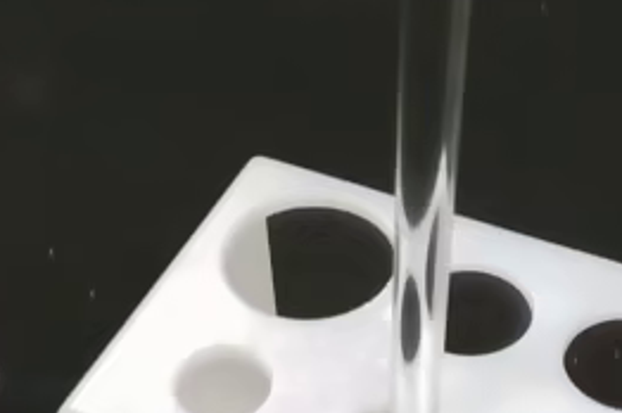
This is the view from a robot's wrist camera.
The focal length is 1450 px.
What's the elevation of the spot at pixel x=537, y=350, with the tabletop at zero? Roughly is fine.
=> 90mm
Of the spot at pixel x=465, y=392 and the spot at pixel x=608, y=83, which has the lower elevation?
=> the spot at pixel x=608, y=83
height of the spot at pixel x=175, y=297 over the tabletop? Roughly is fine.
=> 90mm
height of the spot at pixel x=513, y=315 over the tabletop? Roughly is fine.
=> 82mm
